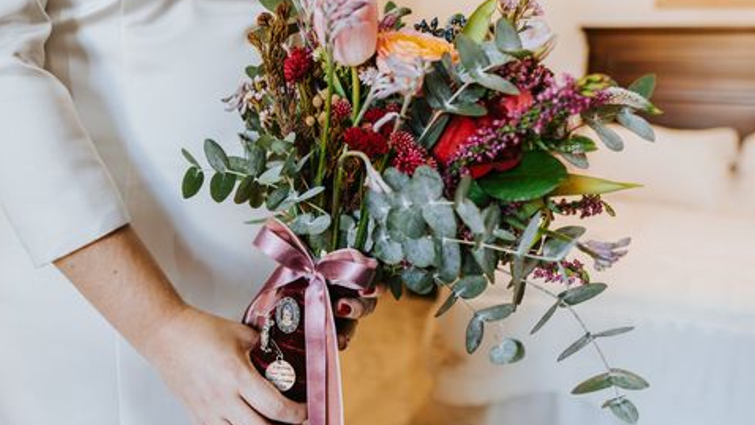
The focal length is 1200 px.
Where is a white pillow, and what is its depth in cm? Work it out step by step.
Pixel: (673, 168)
Endpoints: (577, 171), (733, 166)
Size in the image = sqrt((733 - 577)^2 + (171 - 166)^2) = 156 px
Real size ≈ 50.4 cm
Depth = focal length * real size / size in the image = 1200 * 50.4 / 156 = 387.7 cm
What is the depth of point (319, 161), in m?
1.041
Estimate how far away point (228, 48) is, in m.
1.208
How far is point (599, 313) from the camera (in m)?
2.636
